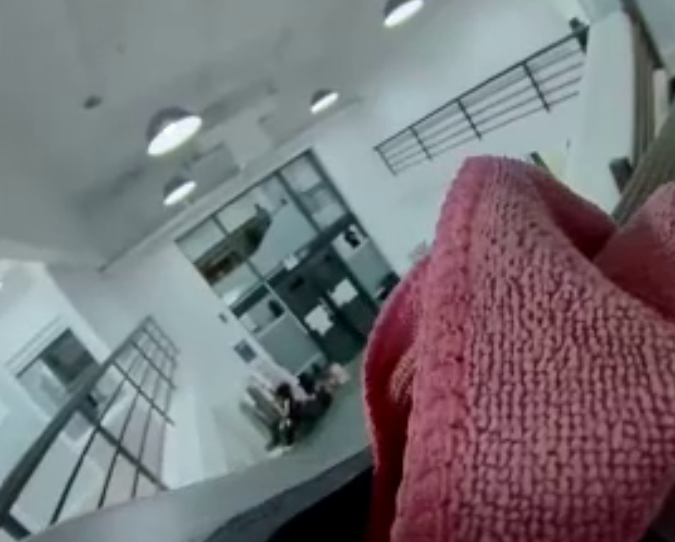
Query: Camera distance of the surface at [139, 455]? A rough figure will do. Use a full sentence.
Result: The surface at [139, 455] is at a depth of 259 cm.
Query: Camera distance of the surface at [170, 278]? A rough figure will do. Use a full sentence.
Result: The surface at [170, 278] is at a depth of 740 cm.
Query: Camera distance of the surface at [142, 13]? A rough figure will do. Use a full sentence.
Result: The surface at [142, 13] is at a depth of 341 cm.
